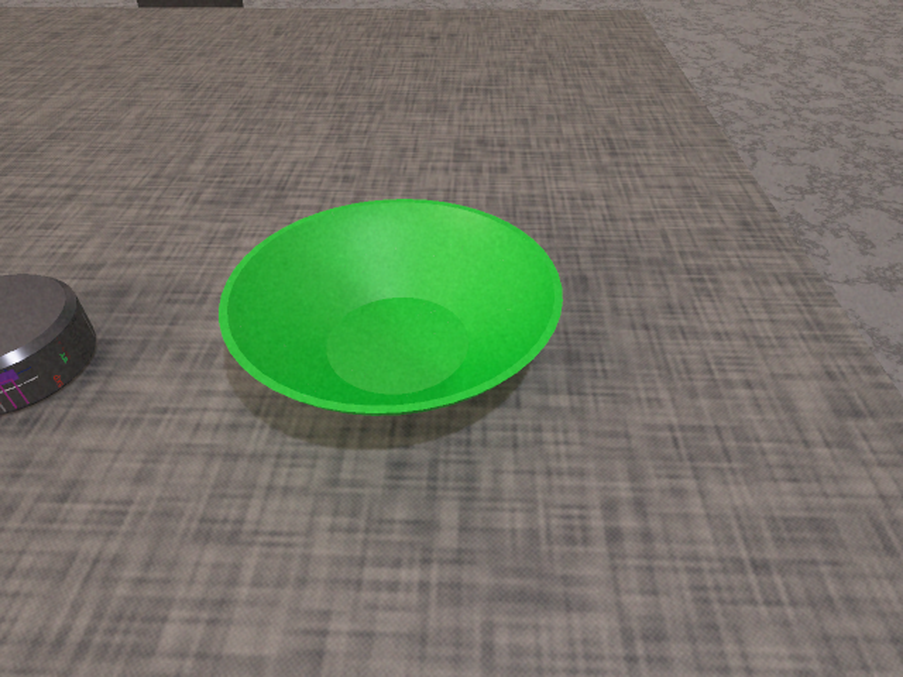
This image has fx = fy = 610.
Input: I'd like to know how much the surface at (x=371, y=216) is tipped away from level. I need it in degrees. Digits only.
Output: 53
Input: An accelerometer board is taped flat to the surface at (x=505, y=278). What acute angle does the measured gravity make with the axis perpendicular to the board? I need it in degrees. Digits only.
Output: 43
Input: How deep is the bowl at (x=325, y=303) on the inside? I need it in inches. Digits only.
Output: 1.6
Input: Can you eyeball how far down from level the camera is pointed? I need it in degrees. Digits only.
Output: 43
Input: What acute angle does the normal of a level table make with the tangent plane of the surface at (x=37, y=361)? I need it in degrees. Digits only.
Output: 1
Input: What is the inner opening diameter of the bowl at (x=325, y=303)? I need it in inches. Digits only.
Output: 6.6
